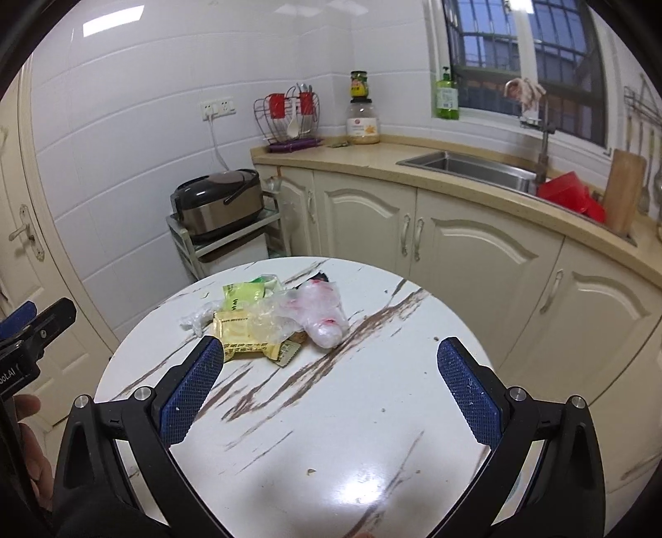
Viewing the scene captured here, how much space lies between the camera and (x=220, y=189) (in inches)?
32.02

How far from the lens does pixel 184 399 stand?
0.068 metres

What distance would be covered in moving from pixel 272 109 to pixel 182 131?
1.359 feet

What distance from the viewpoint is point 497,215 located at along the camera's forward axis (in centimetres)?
51.8

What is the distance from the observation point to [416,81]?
933mm

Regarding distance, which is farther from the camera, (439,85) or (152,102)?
(439,85)

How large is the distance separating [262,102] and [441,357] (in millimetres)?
1306

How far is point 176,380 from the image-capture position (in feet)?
0.229

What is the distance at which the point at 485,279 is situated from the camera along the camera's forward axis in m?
0.615

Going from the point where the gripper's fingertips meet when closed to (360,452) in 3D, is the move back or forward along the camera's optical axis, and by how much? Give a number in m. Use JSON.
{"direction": "forward", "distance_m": 0.067}

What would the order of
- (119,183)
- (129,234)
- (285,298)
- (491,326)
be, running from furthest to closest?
1. (129,234)
2. (119,183)
3. (491,326)
4. (285,298)

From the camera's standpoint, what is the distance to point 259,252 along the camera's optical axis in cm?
107.0

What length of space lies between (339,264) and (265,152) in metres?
0.954

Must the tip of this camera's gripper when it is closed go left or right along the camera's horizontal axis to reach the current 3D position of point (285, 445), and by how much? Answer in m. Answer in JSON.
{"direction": "left", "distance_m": 0.044}

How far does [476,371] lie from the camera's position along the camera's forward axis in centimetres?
7.6

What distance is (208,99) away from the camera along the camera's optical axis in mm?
862

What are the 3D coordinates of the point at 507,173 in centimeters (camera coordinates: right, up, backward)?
(69.6, 36.3, -77.4)

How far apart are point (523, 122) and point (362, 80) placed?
31.01 inches

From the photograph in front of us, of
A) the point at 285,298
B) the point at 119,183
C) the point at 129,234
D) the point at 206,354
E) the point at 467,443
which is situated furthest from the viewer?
the point at 129,234

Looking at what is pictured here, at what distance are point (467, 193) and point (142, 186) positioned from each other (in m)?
1.150

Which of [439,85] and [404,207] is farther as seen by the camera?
[439,85]

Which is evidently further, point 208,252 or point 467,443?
point 208,252

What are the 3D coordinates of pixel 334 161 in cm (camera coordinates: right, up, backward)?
(1.8, 36.4, -83.7)

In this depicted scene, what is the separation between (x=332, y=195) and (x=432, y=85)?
748mm

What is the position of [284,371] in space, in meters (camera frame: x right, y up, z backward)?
(-0.054, -0.126, -0.286)

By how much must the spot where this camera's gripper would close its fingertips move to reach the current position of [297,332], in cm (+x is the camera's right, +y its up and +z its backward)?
(-4.1, -4.7, -18.2)

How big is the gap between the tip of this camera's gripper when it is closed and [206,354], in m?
0.064
